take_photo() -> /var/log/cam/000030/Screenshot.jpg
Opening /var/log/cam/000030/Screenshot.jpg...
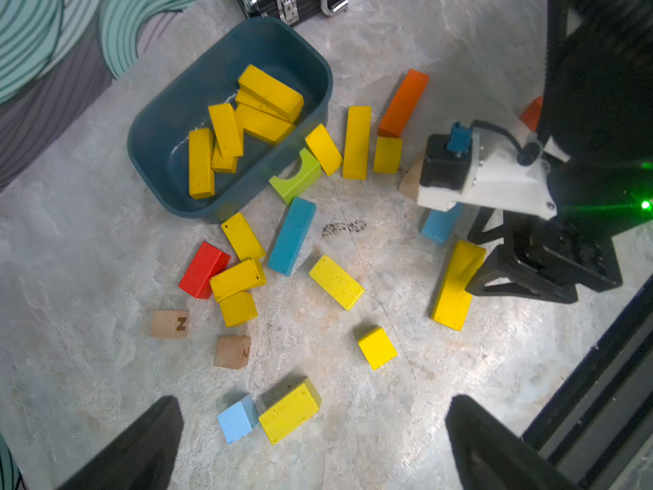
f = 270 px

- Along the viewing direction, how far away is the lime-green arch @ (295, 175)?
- 0.327 metres
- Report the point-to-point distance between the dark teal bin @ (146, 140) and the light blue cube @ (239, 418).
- 0.326 metres
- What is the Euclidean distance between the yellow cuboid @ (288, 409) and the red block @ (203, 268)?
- 0.172 metres
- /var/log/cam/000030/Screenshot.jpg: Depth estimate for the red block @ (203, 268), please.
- 0.314 metres
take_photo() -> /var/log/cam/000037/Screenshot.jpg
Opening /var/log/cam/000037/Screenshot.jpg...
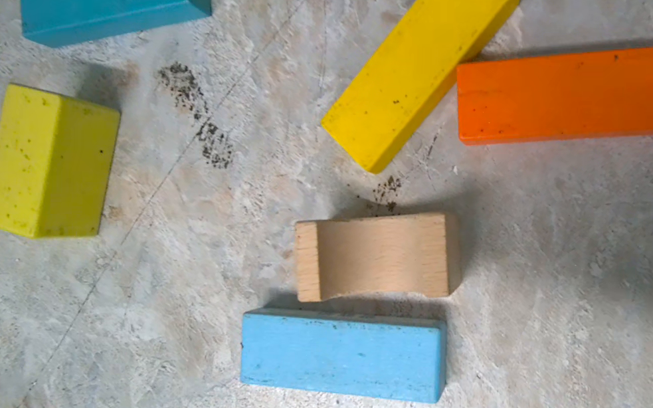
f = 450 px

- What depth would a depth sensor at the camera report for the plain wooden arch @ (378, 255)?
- 0.186 metres
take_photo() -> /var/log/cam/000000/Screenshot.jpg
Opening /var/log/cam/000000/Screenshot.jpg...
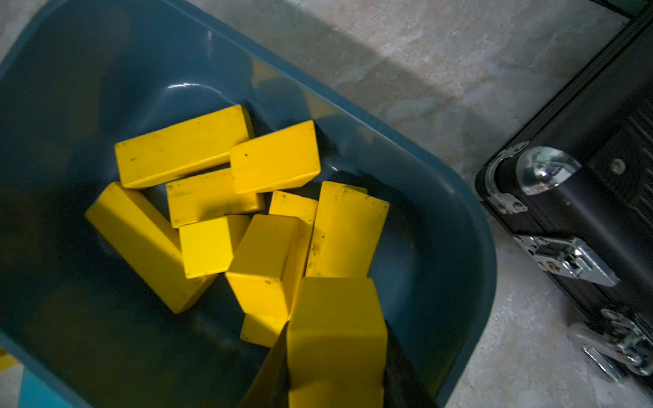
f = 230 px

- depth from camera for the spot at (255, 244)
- 0.128 metres
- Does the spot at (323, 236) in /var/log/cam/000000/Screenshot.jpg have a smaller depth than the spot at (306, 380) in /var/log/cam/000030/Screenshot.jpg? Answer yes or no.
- Yes
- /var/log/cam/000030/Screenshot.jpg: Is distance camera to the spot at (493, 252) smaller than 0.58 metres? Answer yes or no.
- Yes
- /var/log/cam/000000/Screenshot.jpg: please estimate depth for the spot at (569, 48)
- 0.163 metres
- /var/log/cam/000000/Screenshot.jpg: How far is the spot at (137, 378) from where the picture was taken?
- 0.110 metres
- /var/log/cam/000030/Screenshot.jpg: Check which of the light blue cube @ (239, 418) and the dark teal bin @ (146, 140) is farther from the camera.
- The dark teal bin
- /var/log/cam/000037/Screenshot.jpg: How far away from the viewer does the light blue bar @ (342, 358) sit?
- 0.185 metres
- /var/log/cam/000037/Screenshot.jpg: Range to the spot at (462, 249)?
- 0.182 metres
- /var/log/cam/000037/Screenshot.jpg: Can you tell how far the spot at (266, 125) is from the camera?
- 0.221 metres
